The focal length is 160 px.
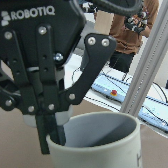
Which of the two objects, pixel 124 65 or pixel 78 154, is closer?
pixel 78 154

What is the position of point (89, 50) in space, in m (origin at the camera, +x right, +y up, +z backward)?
(0.004, 0.025, -0.121)

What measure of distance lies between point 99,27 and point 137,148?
1.12 m

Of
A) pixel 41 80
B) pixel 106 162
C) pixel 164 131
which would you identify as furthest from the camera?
pixel 164 131

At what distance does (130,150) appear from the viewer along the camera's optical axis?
0.365 ft

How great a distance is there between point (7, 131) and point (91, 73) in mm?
421

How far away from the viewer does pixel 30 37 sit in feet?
0.42

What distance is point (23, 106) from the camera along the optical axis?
0.14 metres

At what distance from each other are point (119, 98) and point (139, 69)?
0.39 m

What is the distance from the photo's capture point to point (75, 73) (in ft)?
3.58

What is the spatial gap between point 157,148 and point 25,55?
52.1cm

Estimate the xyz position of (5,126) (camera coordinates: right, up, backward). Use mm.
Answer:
(-225, -121, -474)

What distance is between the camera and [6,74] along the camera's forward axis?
0.517 ft

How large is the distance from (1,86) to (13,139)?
13.63 inches

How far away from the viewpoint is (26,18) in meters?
0.12

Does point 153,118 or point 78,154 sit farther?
point 153,118

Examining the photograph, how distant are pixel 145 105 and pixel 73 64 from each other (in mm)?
606

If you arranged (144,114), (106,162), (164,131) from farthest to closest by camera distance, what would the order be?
(144,114)
(164,131)
(106,162)

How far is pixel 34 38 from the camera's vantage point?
0.414ft

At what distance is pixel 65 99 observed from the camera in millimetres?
136

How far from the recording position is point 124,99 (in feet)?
1.79

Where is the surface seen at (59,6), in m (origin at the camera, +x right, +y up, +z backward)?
(-0.018, 0.056, -0.118)

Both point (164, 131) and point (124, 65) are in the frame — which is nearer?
point (164, 131)
